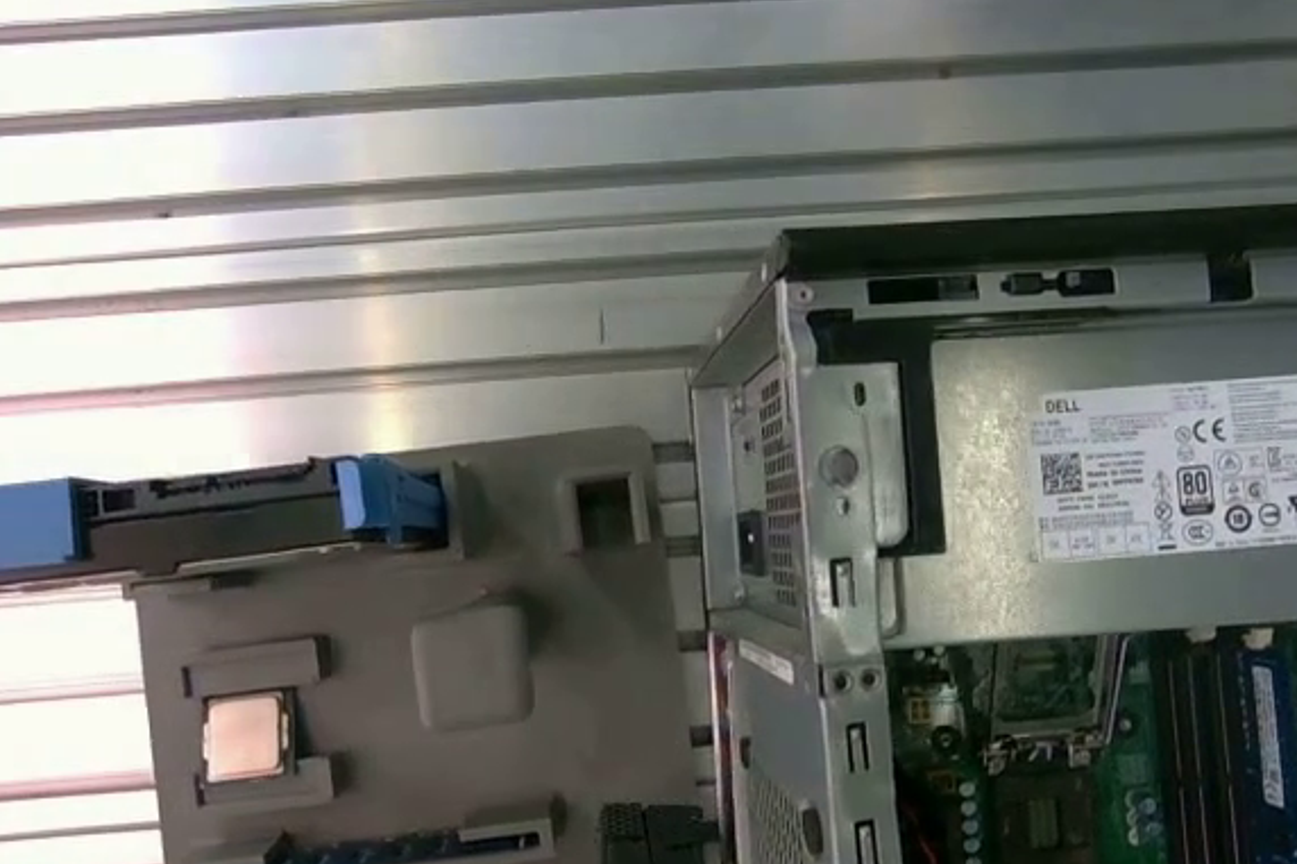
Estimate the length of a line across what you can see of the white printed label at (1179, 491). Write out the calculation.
True span: about 4.1 cm
Edge pixels: (1172, 386), (1183, 551)
Apparent span = sqrt((1183 - 1172)^2 + (551 - 386)^2) = 165 px
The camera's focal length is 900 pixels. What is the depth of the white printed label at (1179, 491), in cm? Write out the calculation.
Distance = focal length * true span / apparent span = 900 * 4.1 / 165 = 22.4 cm
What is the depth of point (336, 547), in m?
0.222
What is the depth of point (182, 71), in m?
0.384
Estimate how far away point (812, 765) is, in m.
0.215
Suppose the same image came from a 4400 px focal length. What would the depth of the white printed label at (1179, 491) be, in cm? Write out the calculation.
Distance = focal length * true span / apparent span = 4400 * 4.1 / 165 = 109.3 cm
